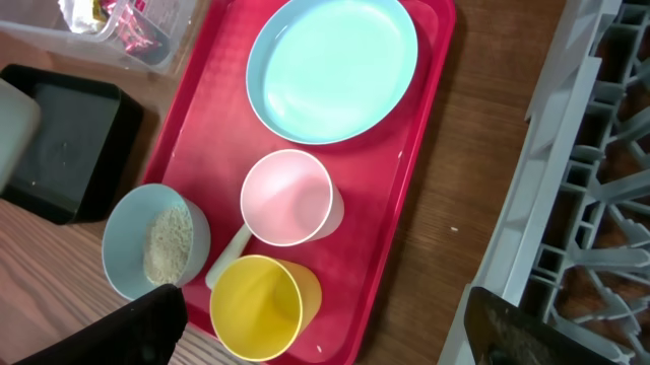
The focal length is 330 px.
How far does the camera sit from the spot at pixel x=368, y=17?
356 millimeters
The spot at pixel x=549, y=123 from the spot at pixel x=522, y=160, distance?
45 millimeters
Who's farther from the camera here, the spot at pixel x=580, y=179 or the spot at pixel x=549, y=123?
the spot at pixel x=580, y=179
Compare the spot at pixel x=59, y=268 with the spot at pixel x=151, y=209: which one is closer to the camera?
the spot at pixel x=151, y=209
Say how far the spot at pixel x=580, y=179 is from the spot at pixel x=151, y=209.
416 millimeters
